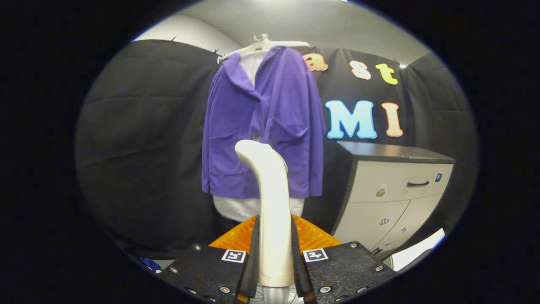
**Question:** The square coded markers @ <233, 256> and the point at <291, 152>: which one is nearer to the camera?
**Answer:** The square coded markers @ <233, 256>.

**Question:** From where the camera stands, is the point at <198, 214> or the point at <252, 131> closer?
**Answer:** The point at <252, 131>.

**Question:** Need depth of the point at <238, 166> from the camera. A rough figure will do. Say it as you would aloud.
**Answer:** Sixteen inches.

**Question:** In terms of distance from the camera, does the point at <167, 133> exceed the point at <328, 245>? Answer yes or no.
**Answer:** Yes.

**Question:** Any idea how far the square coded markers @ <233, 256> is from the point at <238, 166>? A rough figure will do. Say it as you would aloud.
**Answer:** Fourteen inches.

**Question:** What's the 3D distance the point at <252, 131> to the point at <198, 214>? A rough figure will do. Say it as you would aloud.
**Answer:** Thirty-eight inches.

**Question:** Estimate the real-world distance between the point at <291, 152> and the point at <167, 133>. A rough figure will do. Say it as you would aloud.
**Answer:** Thirty-three inches.

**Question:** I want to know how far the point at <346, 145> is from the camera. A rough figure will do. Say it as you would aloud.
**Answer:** Nineteen inches.

